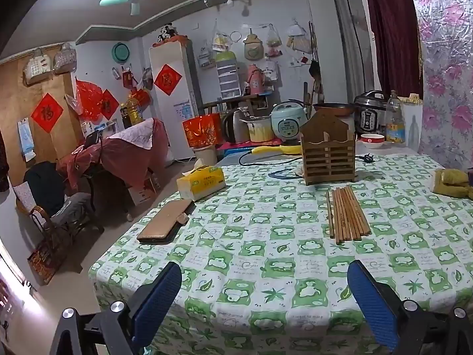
If the image were flipped top to bottom before planning, on which side, left or right, would the upright slatted wooden utensil holder at <328, 149> appear? Format: JSON

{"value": "right"}

If the camera panned right, would the upright slatted wooden utensil holder at <328, 149>'s distance from the centre of the view grow? Format: JSON

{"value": "no"}

